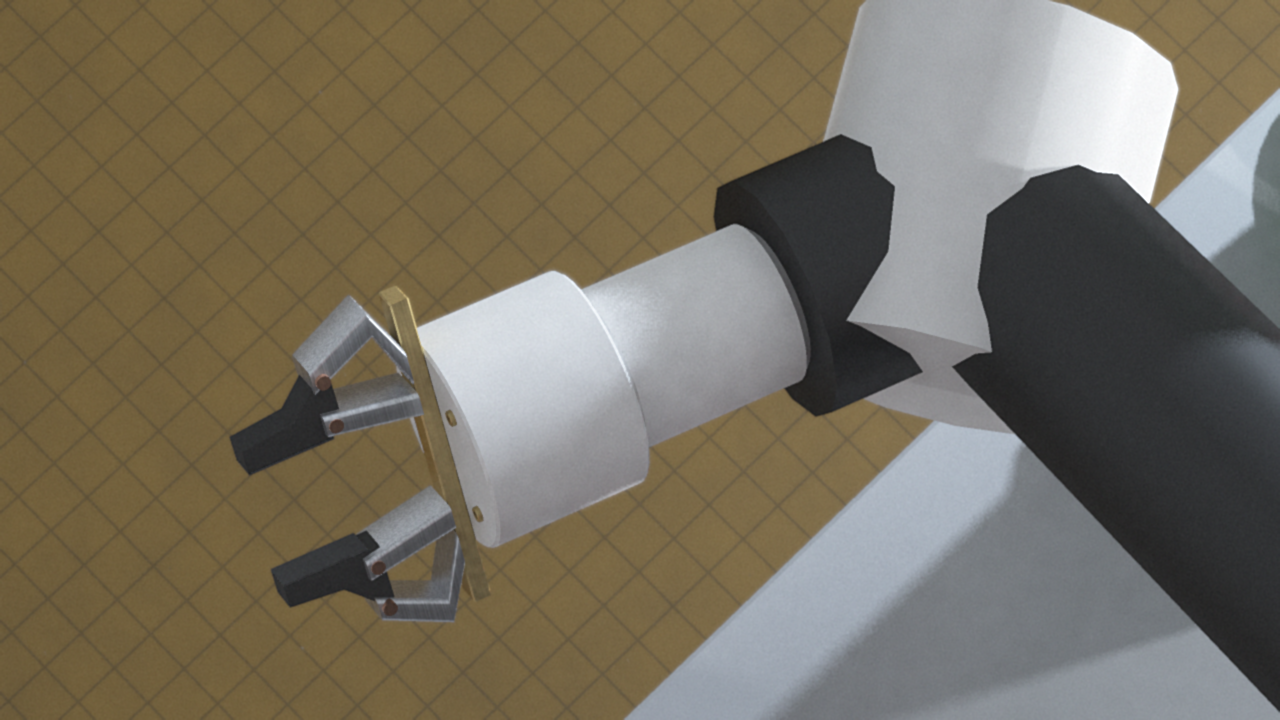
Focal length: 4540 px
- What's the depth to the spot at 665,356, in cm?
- About 133 centimetres.
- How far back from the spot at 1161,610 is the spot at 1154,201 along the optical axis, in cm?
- About 90 centimetres.
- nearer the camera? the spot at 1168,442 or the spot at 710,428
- The spot at 1168,442.
